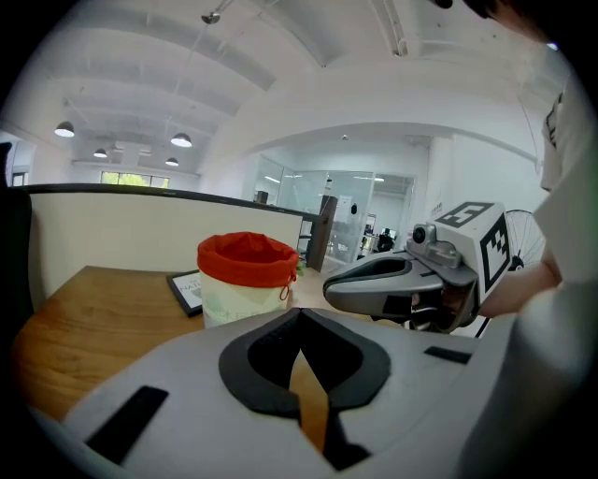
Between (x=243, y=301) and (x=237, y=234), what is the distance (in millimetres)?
176

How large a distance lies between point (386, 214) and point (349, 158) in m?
1.716

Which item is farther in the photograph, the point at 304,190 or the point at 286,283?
the point at 304,190

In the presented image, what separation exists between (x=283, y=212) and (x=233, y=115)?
165.90 inches

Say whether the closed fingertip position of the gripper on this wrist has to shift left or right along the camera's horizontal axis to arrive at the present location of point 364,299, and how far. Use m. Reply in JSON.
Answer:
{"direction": "right", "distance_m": 0.045}

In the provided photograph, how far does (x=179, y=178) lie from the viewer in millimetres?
4003

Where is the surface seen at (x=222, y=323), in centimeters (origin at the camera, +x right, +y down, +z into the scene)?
(-12.6, 13.9, 19.4)

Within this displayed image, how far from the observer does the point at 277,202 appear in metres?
4.012

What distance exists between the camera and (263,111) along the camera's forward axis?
7.506 ft

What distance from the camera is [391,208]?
10.553ft

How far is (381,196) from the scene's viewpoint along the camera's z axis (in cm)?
336.4

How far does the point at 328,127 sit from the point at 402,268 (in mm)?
2109

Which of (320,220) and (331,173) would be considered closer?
(320,220)

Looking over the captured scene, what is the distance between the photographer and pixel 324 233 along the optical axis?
5.557ft

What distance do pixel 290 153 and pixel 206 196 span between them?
13.233ft

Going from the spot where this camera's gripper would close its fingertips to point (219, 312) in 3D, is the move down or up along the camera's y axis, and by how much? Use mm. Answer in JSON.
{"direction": "down", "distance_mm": 62}

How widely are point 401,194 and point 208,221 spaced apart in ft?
13.360

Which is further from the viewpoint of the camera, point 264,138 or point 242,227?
point 264,138

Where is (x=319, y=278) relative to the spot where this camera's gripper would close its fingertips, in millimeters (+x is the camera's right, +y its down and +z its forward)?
(79, 129, 520)

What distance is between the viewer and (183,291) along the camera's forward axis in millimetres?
314

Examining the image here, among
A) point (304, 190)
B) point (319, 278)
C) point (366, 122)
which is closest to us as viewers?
point (319, 278)

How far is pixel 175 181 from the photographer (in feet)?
12.902

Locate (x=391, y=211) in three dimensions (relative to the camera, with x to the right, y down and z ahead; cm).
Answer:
(234.6, -68.8, 324.5)

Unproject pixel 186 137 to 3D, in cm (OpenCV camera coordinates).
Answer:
(-264.0, -234.1, 232.8)

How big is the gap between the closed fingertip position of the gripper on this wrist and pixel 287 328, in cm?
3.1

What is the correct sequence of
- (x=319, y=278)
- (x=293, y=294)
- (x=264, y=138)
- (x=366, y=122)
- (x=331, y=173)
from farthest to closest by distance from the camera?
(x=331, y=173) → (x=264, y=138) → (x=366, y=122) → (x=319, y=278) → (x=293, y=294)

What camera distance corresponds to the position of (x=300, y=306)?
405 mm
